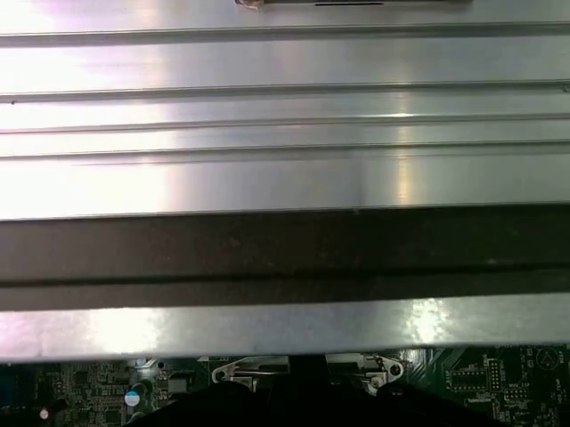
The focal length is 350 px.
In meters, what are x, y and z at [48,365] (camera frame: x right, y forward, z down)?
(-0.128, 0.188, 0.080)

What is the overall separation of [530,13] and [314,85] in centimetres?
15.0

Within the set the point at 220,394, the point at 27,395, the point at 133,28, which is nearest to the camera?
the point at 220,394

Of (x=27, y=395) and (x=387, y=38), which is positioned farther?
(x=387, y=38)

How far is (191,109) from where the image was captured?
22.1 centimetres

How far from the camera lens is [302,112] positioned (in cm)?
22.2

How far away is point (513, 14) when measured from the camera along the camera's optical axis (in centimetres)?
22.8

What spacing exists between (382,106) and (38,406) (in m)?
0.26

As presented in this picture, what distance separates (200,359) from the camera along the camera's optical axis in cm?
19.0

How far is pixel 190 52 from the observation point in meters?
0.22

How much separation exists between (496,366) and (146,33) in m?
0.29

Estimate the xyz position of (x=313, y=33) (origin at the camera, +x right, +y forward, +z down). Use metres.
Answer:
(0.018, 0.226, -0.119)

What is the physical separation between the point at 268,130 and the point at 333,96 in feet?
0.15

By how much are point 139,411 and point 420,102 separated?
24.5 cm

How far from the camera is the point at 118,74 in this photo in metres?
0.22

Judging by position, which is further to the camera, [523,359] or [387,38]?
[387,38]

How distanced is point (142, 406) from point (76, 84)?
0.647 ft

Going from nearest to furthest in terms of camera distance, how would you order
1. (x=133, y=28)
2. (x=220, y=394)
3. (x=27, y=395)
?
(x=220, y=394)
(x=27, y=395)
(x=133, y=28)

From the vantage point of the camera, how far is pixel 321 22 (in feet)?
0.74

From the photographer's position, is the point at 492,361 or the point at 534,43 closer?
the point at 492,361

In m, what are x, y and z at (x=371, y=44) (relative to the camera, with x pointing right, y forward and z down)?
(0.056, 0.226, -0.112)

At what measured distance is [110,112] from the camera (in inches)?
8.62

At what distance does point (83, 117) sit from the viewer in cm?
21.8
